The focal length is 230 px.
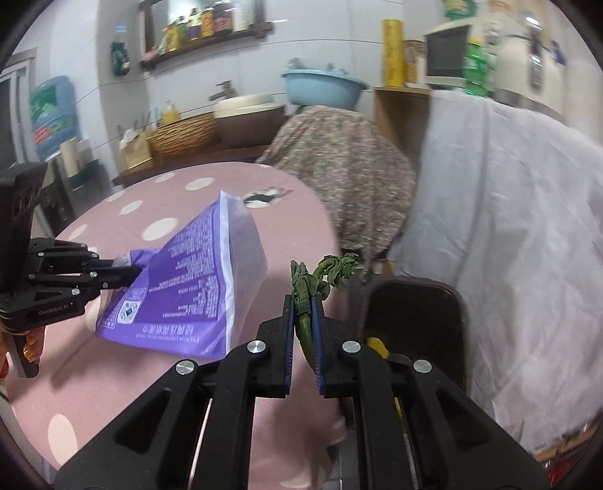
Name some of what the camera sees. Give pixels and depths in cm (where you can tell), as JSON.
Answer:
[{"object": "wilted green vegetable stalk", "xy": [312, 283], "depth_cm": 12.6}, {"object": "white sheet", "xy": [508, 210]}, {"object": "dark bin", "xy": [414, 316], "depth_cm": 46.6}, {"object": "basket", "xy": [185, 132], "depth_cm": 73.8}]

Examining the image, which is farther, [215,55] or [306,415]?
[215,55]

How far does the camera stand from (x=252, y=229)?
146mm

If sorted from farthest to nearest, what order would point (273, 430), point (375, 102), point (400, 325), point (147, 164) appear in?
point (375, 102) → point (147, 164) → point (400, 325) → point (273, 430)

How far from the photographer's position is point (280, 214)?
0.35m

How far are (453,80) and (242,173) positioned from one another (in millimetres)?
693

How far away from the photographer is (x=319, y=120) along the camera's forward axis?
69.6 cm

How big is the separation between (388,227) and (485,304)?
2.154 ft

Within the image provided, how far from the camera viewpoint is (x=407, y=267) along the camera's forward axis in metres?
0.64

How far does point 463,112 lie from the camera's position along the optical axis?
365 mm

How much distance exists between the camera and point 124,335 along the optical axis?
0.373ft

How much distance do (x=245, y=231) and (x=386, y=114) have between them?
1.23m

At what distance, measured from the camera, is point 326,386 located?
61 mm

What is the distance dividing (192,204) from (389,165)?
0.70m

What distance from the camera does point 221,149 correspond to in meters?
0.78

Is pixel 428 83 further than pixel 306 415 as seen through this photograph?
Yes

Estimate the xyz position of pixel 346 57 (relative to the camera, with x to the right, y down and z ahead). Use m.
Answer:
(0.226, -0.939, 0.875)

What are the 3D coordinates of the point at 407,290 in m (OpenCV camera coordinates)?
(0.216, 0.096, 0.436)
